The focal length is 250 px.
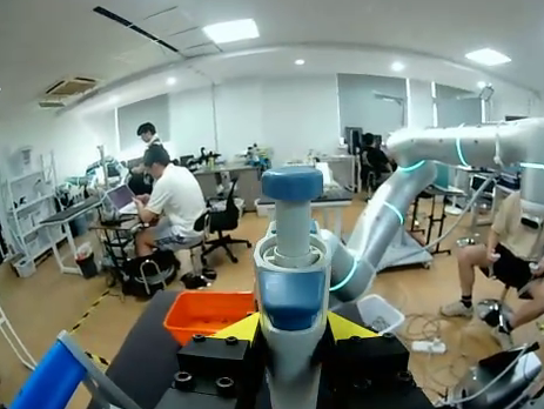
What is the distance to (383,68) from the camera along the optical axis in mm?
3915

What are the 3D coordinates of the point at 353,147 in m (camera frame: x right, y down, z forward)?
(1.670, -1.208, 4.925)

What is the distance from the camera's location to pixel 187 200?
1.932 m

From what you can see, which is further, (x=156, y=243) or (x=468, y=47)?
(x=468, y=47)

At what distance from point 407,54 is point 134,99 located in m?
5.527

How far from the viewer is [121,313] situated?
176.1 centimetres

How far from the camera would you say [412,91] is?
467.4 centimetres

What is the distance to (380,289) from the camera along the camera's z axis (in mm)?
1827

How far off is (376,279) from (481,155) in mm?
1841

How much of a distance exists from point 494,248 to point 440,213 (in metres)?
2.351

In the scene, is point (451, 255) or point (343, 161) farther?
point (343, 161)

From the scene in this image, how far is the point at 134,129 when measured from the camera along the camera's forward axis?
5311mm

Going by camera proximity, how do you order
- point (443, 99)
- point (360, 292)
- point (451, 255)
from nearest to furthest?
point (360, 292) < point (451, 255) < point (443, 99)

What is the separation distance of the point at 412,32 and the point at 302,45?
1564 mm

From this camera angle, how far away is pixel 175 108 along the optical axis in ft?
16.645

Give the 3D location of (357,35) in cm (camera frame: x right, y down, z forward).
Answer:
(109.9, -232.6, 268.3)

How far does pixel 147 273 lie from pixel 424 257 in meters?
2.292

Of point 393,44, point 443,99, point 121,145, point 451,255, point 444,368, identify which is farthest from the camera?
point 121,145

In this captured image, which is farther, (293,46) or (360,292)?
(293,46)

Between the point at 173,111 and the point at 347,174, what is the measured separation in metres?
4.051

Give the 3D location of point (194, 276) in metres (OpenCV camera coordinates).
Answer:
(-0.742, 0.671, 2.213)

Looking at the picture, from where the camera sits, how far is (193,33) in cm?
239.4

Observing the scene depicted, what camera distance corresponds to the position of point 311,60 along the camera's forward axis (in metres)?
3.729
